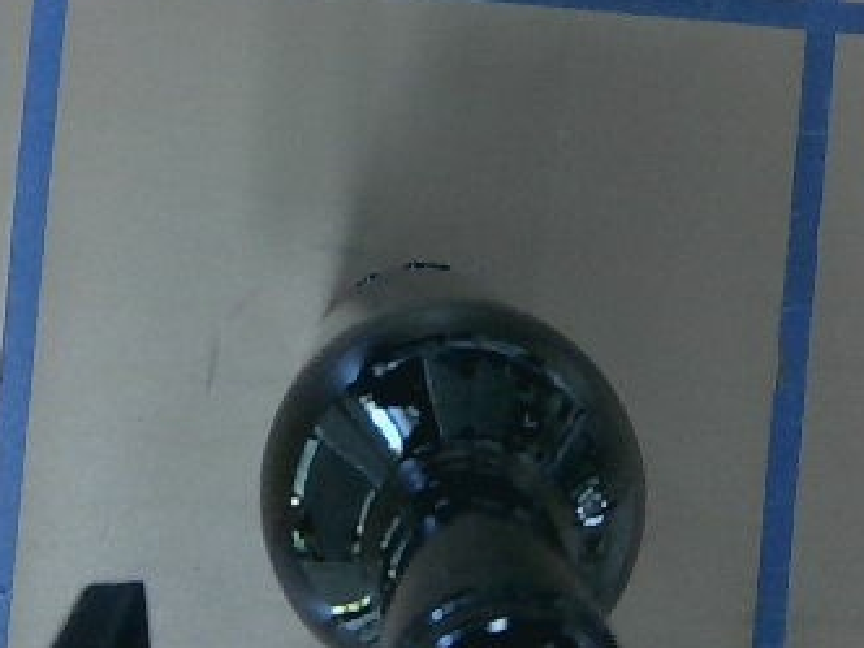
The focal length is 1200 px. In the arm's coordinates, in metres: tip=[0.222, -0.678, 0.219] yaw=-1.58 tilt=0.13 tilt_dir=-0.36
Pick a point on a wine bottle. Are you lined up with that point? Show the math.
Wine bottle: at (448, 446)
Where the gripper would land: (508, 608)
Error right in the image ≈ -0.005 m
Error up in the image ≈ 0.013 m
Image right, in the arm's axes = (cos(yaw), sin(yaw)) = (cos(-1.58), sin(-1.58)) = (-0.009, -1.000)
Image up, in the arm's axes = (-sin(yaw), cos(yaw)) = (1.000, -0.009)
Move = error right × image right + error up × image up = -0.005 × (-0.009, -1.000) + 0.013 × (1.000, -0.009) = (0.013, 0.005) m
New position = tip + move = (0.222, -0.678) + (0.013, 0.005) = (0.235, -0.673) m
Length of the move = √(0.013² + 0.005²) = 0.014 m
Lined up (within 0.02 m)? 0.014 < 0.02, so yes
